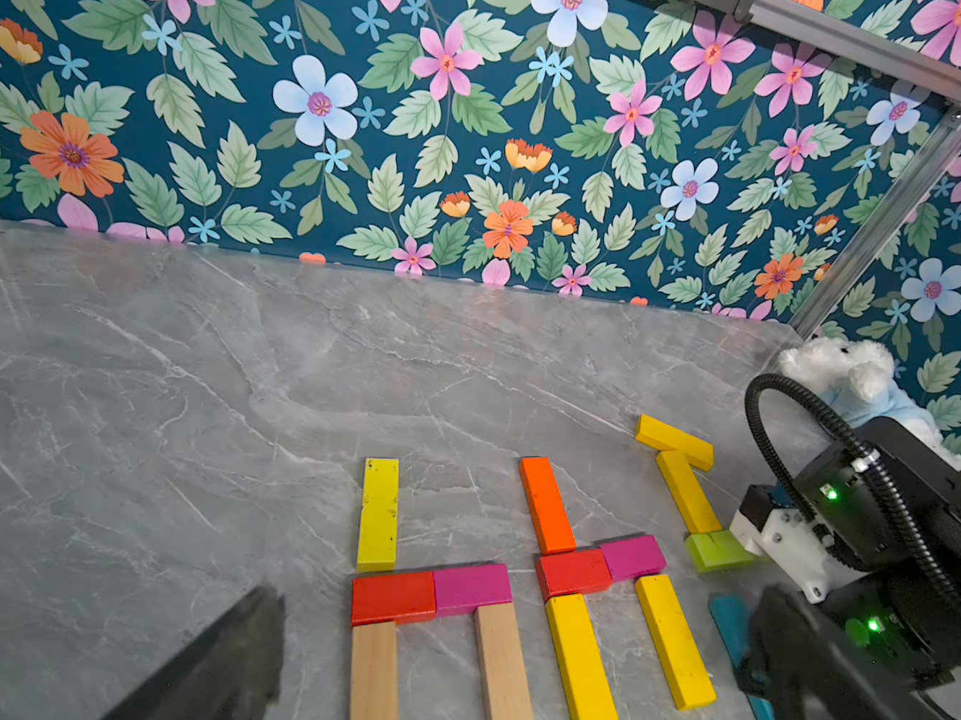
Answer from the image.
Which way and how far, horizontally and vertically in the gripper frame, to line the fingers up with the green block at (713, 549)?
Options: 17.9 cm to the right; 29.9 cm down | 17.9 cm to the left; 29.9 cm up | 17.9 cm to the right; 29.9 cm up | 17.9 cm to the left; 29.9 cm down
17.9 cm to the right; 29.9 cm down
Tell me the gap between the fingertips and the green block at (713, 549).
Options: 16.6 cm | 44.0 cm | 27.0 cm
44.0 cm
